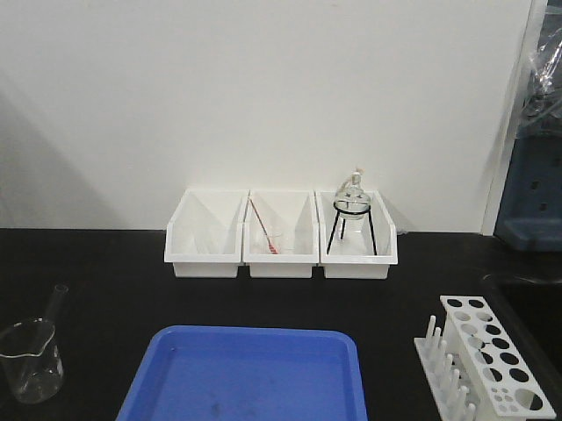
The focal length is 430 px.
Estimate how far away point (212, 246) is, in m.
1.024
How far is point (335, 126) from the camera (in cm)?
98.9
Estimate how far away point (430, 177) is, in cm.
103.9
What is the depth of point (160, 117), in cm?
98.8
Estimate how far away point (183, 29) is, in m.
0.916
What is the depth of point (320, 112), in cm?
97.3
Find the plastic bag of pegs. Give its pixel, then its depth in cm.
(541, 110), 87.5 cm
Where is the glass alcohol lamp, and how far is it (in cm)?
(355, 203), 94.7 cm
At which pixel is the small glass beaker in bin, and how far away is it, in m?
(274, 237), 1.044 m
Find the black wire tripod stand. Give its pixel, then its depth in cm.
(375, 248), 99.4 cm
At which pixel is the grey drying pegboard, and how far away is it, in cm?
(530, 217), 103.8 cm
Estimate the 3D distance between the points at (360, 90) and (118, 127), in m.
0.563
